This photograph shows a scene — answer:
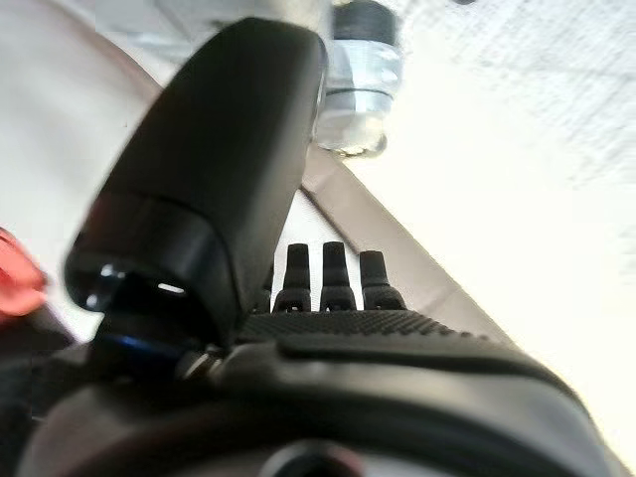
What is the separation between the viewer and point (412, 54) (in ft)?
1.775

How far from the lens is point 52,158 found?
0.358m

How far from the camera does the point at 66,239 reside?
0.352 metres

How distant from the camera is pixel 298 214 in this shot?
1.295ft

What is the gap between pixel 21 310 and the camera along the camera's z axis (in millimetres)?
307

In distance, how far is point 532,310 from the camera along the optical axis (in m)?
0.690

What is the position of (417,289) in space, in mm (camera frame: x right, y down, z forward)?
(188, 80, 457)

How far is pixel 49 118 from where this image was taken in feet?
1.192

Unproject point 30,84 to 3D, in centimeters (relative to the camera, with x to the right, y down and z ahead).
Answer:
(-32.4, -18.7, 37.0)

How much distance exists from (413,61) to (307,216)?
38.0 centimetres

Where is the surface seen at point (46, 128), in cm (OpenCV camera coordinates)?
(-29.6, -13.0, 36.2)

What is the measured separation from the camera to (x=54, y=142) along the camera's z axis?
35.9 centimetres

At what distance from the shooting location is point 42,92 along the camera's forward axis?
368 millimetres
